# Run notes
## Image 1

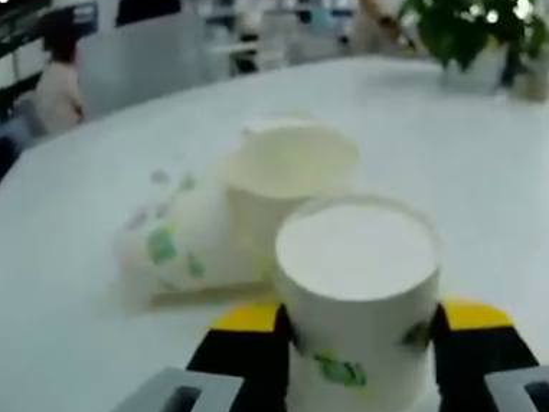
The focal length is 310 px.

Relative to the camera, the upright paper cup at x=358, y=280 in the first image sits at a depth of 8.1 centimetres.
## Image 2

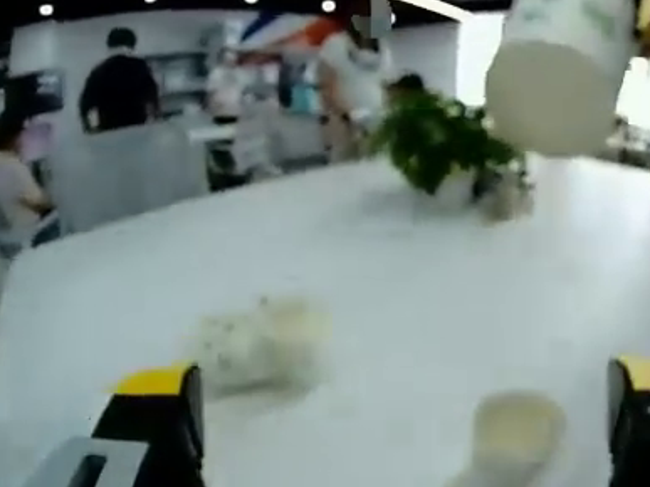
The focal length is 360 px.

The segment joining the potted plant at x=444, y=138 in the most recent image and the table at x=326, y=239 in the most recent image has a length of 34.1 centimetres.
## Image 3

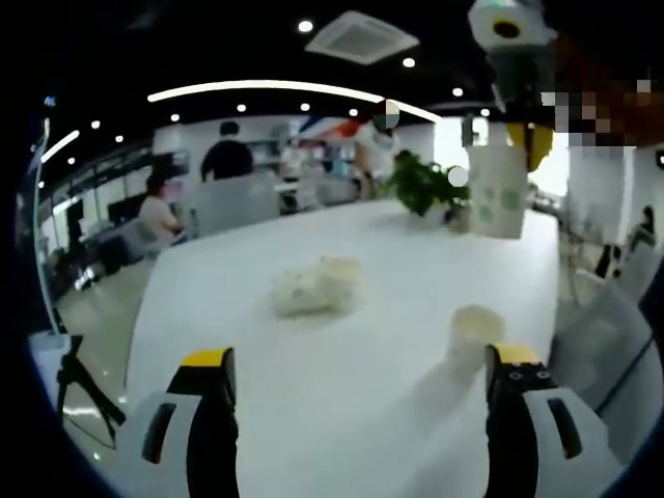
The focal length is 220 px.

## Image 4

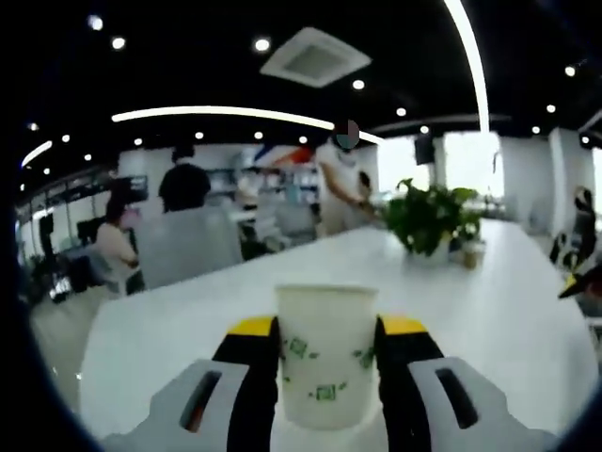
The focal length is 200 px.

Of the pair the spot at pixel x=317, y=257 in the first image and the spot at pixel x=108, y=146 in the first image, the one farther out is the spot at pixel x=108, y=146 in the first image.
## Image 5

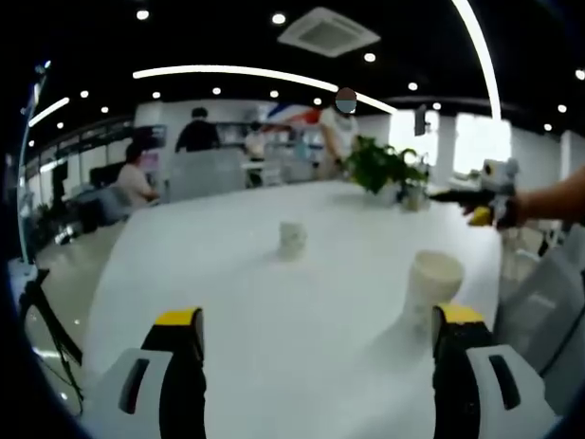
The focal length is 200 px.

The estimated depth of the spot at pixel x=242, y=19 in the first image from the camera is 357.6 centimetres.
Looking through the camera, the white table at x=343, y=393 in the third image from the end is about 24.0 centimetres away.
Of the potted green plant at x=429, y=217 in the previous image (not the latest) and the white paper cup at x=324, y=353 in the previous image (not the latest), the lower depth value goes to the white paper cup.
